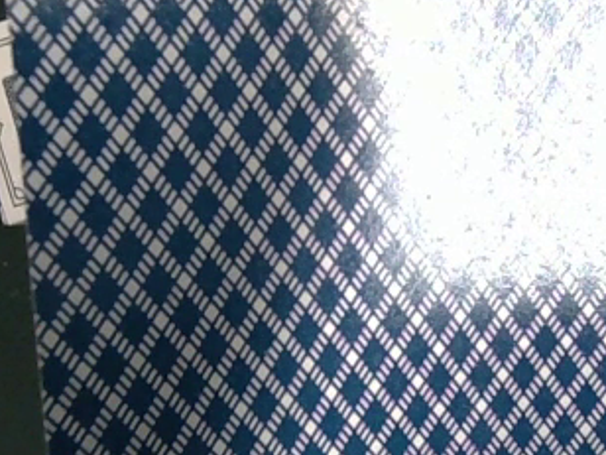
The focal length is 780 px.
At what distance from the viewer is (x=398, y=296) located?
0.070m

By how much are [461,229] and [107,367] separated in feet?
0.108

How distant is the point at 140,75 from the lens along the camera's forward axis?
0.216 feet

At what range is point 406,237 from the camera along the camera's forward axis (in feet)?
0.227

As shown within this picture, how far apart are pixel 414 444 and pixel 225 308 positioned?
2.2cm

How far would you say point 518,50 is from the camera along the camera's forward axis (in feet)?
0.219

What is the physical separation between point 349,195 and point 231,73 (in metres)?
0.014

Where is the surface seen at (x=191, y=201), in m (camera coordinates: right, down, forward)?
(-0.009, -0.002, 0.067)

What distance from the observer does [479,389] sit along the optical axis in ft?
0.236

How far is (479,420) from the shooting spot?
72 mm

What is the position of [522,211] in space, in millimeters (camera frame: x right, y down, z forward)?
(20, -1, 70)

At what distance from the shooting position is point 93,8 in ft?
0.212

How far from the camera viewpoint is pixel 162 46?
6.6 centimetres

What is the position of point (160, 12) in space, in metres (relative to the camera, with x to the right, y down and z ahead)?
(-0.012, -0.018, 0.065)

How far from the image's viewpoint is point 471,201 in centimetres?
6.9

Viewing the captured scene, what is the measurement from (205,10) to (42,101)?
0.050 feet

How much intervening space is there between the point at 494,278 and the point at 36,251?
0.131ft
